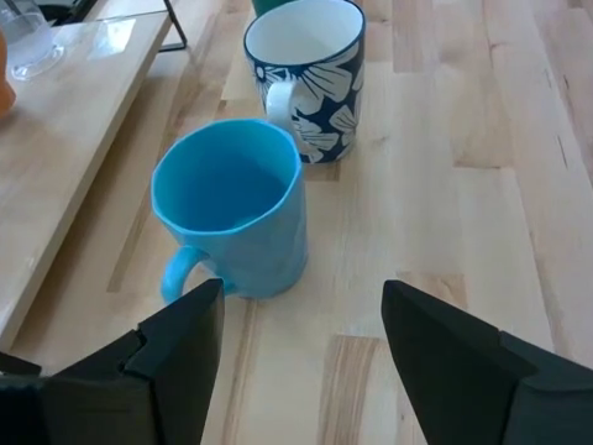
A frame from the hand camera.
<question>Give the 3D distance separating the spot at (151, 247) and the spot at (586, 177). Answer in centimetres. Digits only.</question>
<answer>33.2</answer>
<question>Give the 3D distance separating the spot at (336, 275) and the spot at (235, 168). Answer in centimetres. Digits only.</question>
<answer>10.3</answer>
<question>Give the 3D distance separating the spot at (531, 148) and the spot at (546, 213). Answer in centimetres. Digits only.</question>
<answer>6.1</answer>
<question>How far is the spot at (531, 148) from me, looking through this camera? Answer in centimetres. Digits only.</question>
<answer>32.2</answer>
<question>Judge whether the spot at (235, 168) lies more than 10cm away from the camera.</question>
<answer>yes</answer>
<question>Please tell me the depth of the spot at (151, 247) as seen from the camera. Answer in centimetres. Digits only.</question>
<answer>32.2</answer>
